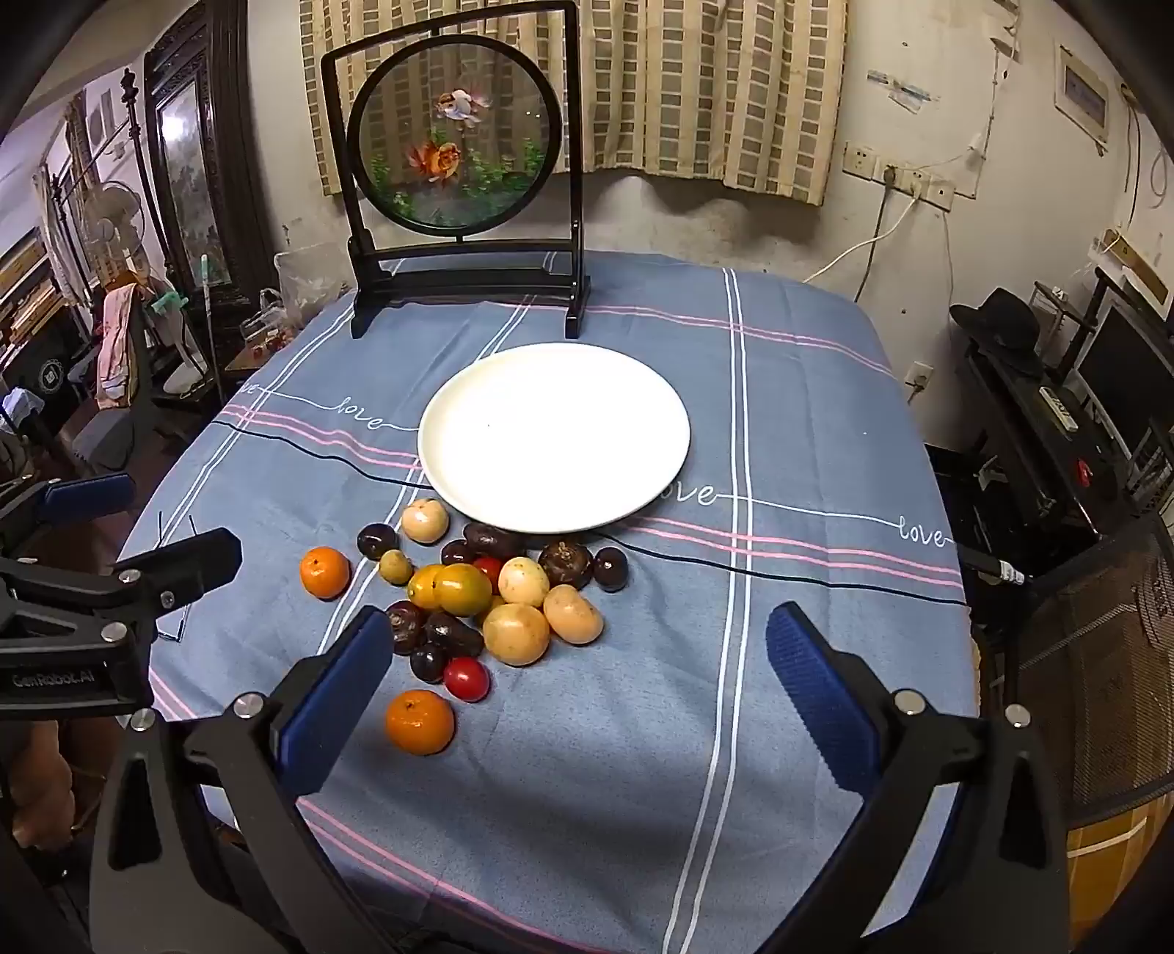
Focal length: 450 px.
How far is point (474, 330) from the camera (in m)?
0.593
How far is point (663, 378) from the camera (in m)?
0.504
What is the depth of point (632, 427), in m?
0.452
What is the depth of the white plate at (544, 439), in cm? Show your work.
Actual span: about 25.7 cm
Opposite edges: (418, 444), (689, 431)
Span in the image = sqrt((689 - 418)^2 + (444 - 431)^2) = 271 px
Depth = focal length * actual span / span in the image = 450 * 25.7 / 271 = 42.7 cm
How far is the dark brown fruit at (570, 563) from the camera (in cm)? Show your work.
Actual span: about 4.2 cm
Opposite edges: (538, 559), (591, 567)
Span in the image = sqrt((591 - 538)^2 + (567 - 559)^2) = 54 px
Depth = focal length * actual span / span in the image = 450 * 4.2 / 54 = 35.0 cm
